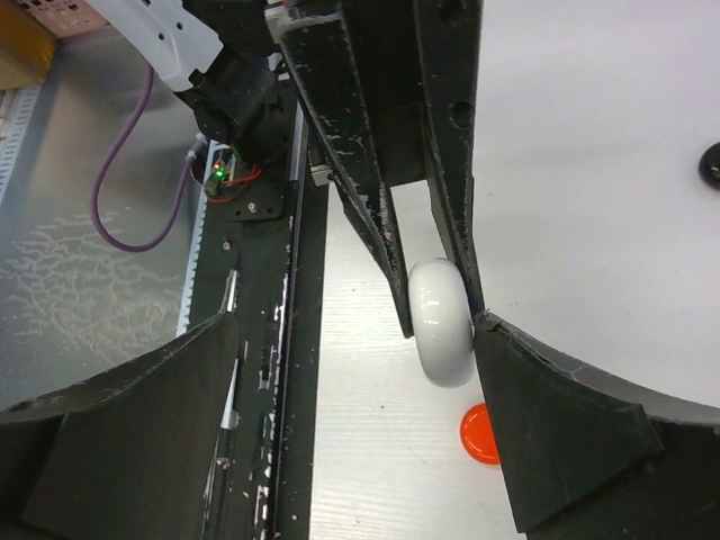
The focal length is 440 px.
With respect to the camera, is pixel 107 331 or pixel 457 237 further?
pixel 107 331

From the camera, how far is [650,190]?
40.7cm

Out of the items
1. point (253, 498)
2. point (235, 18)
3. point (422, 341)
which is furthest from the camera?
point (253, 498)

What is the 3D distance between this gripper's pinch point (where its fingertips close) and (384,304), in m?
0.289

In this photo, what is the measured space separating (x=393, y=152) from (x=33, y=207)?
24.98 inches

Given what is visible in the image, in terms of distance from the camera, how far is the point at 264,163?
51.6 centimetres

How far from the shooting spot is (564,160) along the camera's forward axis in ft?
1.441

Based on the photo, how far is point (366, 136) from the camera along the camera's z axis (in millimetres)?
154

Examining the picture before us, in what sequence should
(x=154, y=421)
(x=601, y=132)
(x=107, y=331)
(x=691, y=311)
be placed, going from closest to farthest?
(x=154, y=421)
(x=691, y=311)
(x=601, y=132)
(x=107, y=331)

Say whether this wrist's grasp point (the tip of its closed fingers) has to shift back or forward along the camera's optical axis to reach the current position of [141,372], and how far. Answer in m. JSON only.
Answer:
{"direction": "back", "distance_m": 0.058}

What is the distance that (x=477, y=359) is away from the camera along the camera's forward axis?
0.475 ft

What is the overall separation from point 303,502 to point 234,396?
121 mm

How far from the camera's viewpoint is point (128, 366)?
0.097 m

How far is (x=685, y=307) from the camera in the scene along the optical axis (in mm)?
367

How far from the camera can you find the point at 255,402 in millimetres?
435

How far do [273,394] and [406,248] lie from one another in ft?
0.649

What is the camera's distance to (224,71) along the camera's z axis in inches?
15.74

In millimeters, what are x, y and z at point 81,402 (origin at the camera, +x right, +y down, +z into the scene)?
(-48, 23, 75)

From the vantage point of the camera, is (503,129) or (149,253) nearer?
(503,129)

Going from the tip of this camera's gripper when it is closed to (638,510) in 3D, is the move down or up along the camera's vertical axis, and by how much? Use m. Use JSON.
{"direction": "down", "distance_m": 0.020}

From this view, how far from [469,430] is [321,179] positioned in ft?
0.838

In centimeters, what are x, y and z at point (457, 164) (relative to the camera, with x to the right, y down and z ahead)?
(3.5, -3.8, 15.7)

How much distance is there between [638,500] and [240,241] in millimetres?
476

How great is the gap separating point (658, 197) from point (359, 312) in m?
0.301

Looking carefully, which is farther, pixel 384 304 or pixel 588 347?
pixel 384 304

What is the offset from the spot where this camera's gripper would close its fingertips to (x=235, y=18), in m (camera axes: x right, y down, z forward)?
(-0.068, -0.159, 0.096)

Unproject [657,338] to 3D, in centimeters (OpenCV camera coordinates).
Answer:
(25.0, 5.6, 36.5)
